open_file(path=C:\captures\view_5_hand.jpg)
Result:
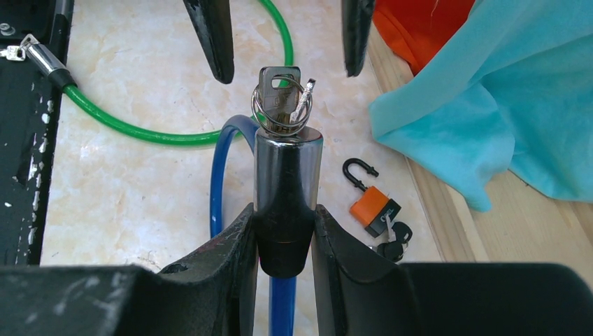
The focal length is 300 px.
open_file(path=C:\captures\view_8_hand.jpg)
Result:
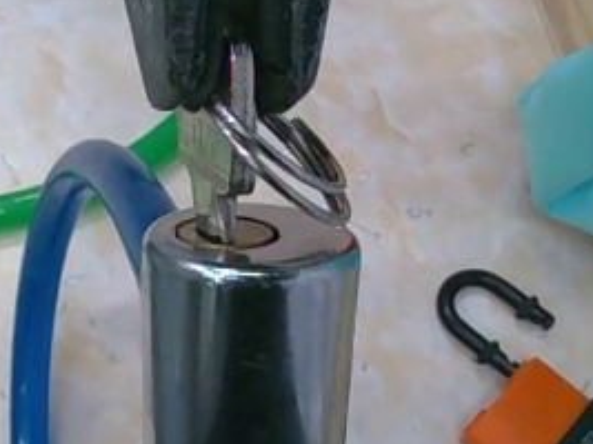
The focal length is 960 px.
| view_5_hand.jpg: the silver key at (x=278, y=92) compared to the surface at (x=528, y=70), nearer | silver key at (x=278, y=92) |
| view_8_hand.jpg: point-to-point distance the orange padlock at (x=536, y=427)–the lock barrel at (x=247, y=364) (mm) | 246 |
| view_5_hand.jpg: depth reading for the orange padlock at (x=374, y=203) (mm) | 336 |
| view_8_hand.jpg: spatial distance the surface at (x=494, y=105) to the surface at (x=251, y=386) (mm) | 326 |
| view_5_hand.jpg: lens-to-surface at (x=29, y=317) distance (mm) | 30 |
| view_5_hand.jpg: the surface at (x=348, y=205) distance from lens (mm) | 352 |
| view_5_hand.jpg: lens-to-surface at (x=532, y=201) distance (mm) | 400 |
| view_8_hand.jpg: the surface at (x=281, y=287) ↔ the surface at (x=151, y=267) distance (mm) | 15 |
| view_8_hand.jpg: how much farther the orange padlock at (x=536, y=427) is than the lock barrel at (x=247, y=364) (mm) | 223 |
